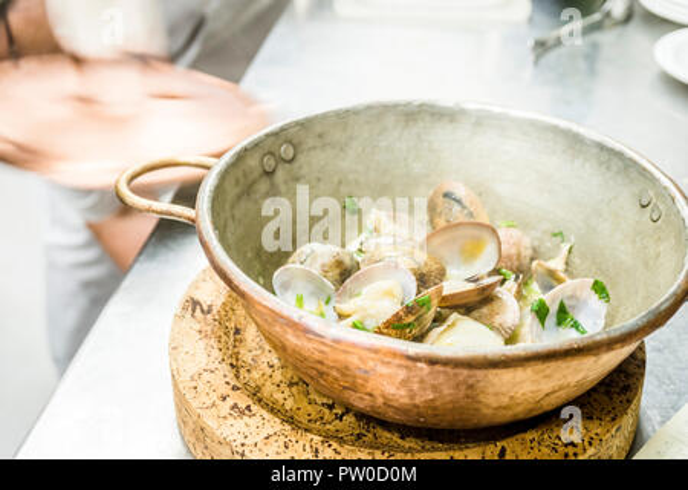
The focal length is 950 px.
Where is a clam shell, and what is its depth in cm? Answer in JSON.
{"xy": [408, 261], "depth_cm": 55.8}
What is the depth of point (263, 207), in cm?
58.9
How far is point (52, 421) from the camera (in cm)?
54.1
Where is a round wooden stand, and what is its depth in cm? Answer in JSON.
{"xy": [321, 426], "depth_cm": 51.3}
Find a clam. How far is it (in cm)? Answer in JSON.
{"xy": [387, 302], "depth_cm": 52.7}
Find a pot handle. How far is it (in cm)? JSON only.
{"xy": [155, 204], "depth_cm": 53.2}
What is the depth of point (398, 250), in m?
0.57
